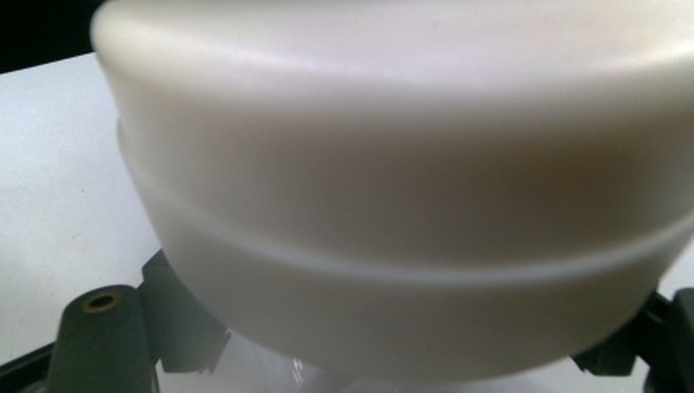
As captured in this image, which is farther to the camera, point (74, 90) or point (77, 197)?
point (74, 90)

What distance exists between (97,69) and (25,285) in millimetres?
261

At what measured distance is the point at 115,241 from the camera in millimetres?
170

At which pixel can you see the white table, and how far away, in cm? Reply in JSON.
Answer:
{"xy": [56, 164], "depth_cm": 21.6}

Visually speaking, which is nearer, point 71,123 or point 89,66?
point 71,123

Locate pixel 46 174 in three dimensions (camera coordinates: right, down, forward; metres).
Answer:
(-0.177, -0.013, 0.208)

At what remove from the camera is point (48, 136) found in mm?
241

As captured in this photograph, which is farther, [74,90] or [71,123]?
[74,90]

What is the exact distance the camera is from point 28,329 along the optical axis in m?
0.136

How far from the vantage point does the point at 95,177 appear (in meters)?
0.207

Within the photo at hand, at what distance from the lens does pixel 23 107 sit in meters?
0.272

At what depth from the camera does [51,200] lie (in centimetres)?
19.1

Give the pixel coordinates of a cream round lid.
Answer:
(393, 189)

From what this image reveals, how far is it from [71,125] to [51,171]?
0.058 meters

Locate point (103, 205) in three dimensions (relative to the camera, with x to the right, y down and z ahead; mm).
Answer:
(-130, 5, 189)

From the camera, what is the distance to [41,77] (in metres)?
0.316

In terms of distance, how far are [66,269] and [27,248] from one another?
0.028m

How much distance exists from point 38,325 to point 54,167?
4.56 inches

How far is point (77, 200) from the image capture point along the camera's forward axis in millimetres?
192
